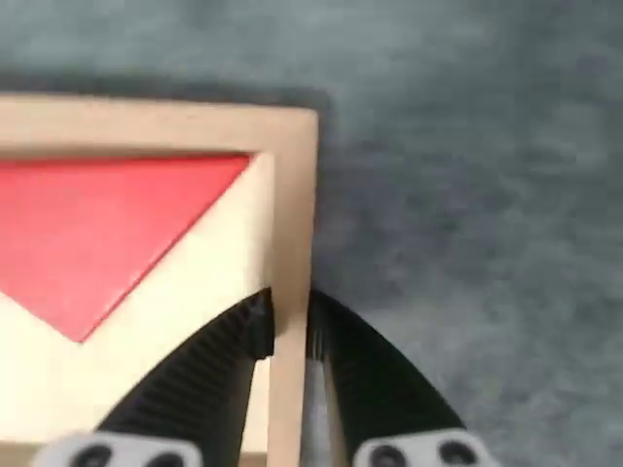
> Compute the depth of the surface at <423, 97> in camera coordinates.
99 mm
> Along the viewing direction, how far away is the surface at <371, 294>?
119 mm
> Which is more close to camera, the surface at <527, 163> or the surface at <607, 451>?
The surface at <527, 163>
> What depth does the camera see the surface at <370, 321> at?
122 mm
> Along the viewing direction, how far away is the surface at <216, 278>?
120 mm
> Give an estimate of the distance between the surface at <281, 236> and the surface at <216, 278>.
25 mm
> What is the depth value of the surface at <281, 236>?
107 mm
